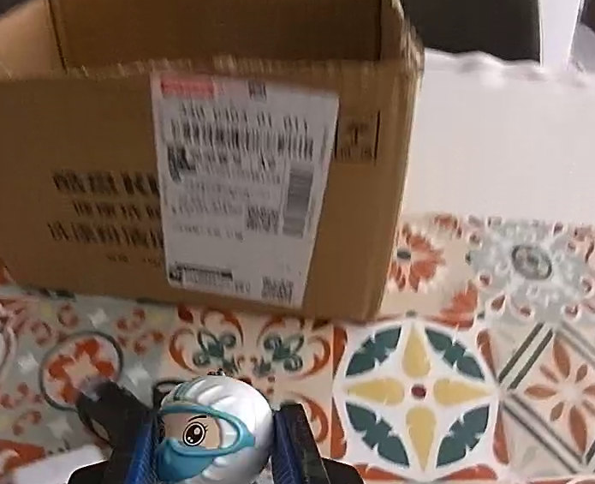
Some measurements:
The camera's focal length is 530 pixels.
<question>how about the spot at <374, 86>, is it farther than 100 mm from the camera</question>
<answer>yep</answer>
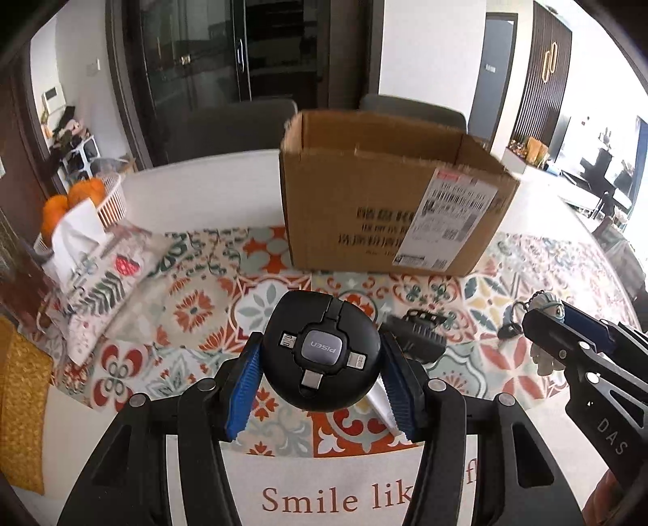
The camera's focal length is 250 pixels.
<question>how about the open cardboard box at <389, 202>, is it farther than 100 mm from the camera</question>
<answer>yep</answer>
